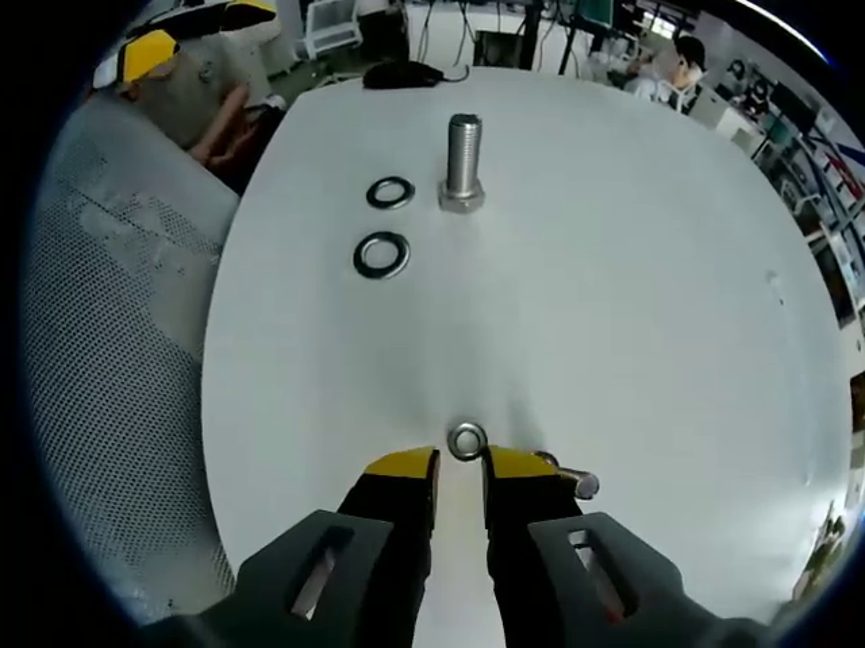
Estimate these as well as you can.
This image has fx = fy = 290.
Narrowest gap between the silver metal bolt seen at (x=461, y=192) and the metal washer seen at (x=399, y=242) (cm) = 3.4 cm
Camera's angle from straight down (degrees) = 22°
